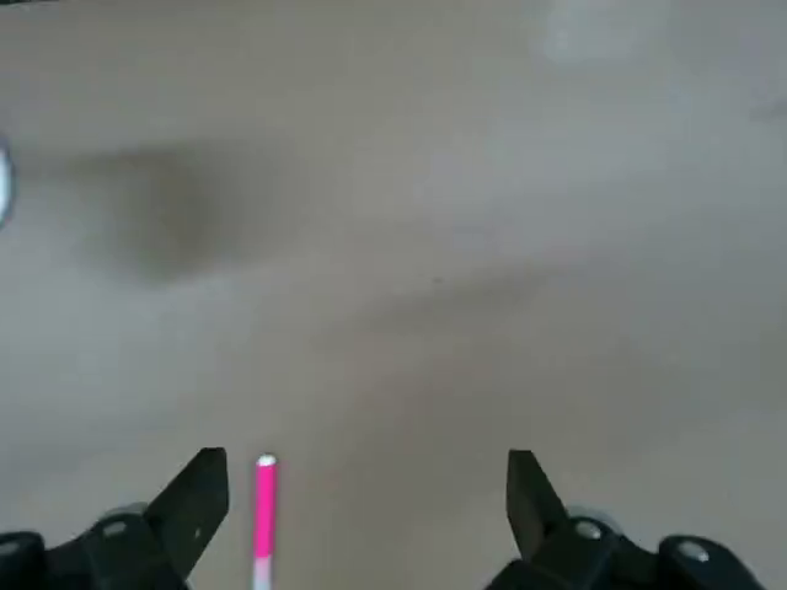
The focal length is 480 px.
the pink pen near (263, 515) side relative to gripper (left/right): Left.
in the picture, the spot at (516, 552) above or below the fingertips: Below.
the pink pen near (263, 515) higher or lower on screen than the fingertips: Lower.
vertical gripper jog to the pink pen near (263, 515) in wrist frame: 0.19 metres down.
